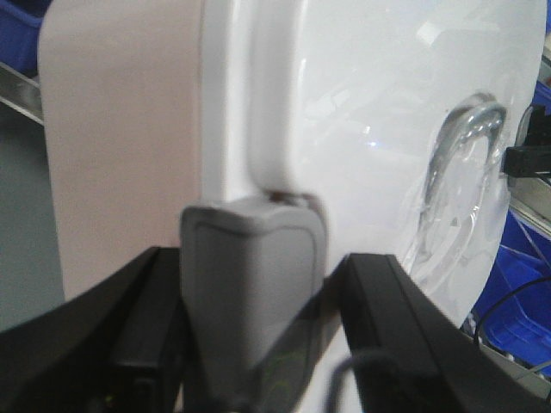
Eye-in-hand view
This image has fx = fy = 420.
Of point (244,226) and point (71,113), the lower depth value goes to point (244,226).
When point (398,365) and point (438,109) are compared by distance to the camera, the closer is point (398,365).
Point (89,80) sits 11.7 centimetres from the camera.
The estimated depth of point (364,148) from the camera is 11.5 centimetres.
